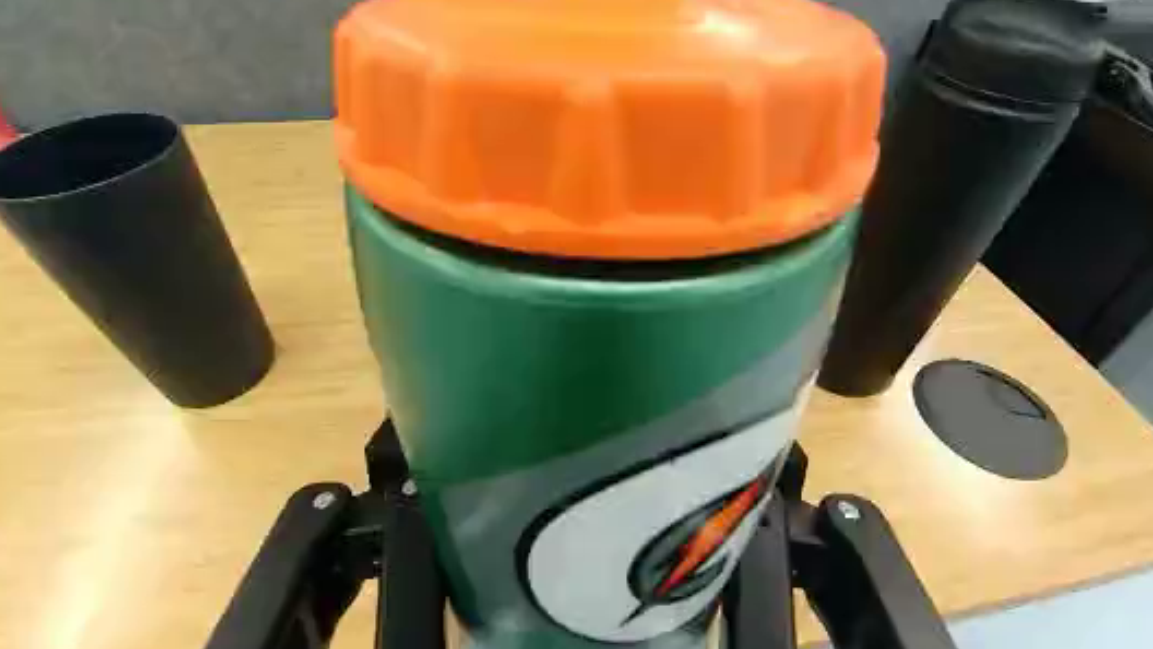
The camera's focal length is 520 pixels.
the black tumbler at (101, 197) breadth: 3.2 in
